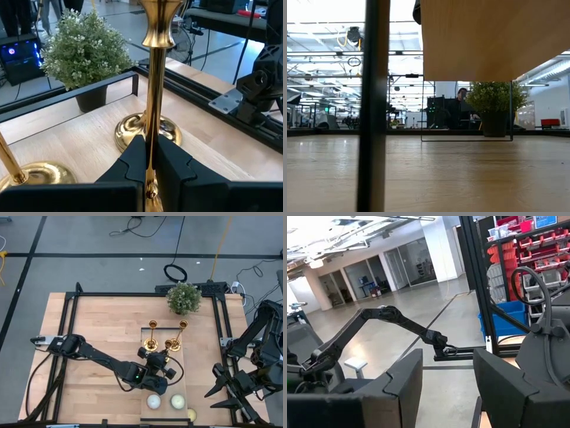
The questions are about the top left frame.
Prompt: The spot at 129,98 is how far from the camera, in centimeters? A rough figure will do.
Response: 25 centimeters

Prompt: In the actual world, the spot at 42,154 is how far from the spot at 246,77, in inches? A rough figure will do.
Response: 16 inches

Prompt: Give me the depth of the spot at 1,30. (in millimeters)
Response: 2297 millimeters

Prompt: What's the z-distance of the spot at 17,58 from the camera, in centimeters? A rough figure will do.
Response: 226 centimeters

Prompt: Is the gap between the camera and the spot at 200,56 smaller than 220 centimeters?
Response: no

